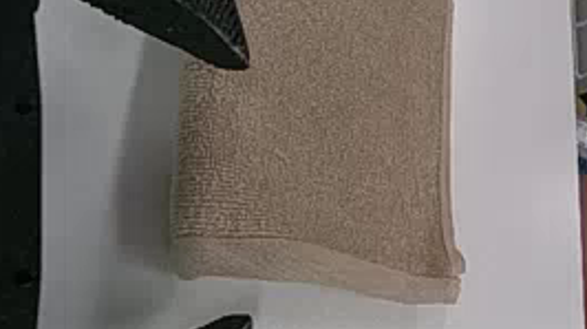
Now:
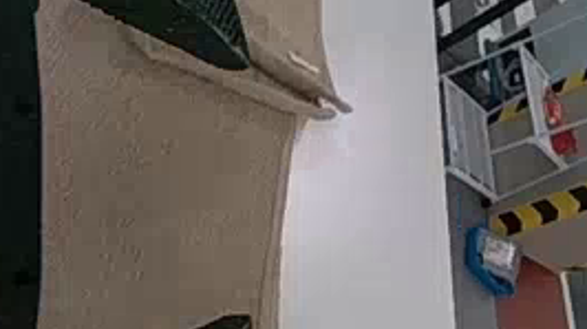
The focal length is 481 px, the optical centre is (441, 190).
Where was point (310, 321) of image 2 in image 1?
[462, 103]
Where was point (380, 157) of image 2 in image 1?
out of view
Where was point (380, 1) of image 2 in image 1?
out of view
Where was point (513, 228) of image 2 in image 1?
out of view
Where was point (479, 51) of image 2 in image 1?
out of view
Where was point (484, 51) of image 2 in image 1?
out of view
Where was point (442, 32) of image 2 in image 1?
out of view
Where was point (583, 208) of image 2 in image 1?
out of view
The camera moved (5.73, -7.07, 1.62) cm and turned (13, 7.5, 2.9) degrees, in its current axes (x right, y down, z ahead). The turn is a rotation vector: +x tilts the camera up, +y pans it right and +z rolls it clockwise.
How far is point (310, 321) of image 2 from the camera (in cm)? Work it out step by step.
Match in image 1: (462, 103)
Lens distortion: small
Corrected for the turn = (462, 103) rotated by (-13, -7.5, -2.9) degrees = (397, 214)
Disparity in y = 214 - 321 = -107 px
Pixels from centre = 214 - 190 = 24 px
Depth = (focal length × move down - pixels from centre × move ahead) / disparity = (481 × (-7.07) - 24 × 1.62) / (-107) = (-3400.67 - 38.88) / (-107) = -3439.55 / (-107) = 32.1 cm
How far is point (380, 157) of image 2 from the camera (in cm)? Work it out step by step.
Match in image 1: out of view, so can't triangulate
Depth by eye ≈ 45.2 cm
